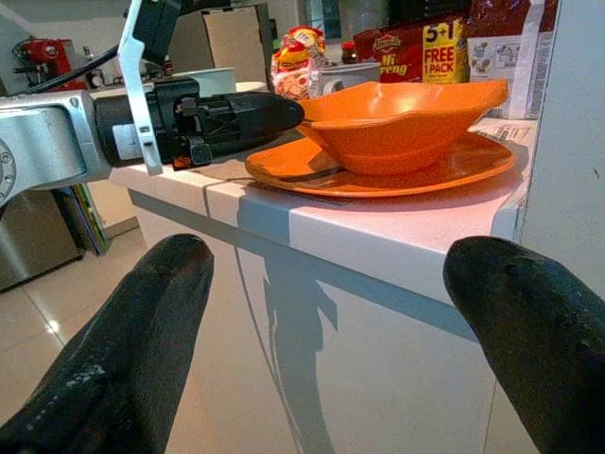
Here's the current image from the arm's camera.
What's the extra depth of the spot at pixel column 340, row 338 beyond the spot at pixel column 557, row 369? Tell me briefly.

Estimated 271 mm.

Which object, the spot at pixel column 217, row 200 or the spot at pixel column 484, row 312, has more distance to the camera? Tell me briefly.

The spot at pixel column 217, row 200, it's more distant.

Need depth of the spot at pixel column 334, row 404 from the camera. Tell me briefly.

The depth is 392 mm.

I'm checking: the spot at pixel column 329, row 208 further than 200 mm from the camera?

yes

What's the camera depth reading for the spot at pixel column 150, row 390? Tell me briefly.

Somewhere near 63 mm.

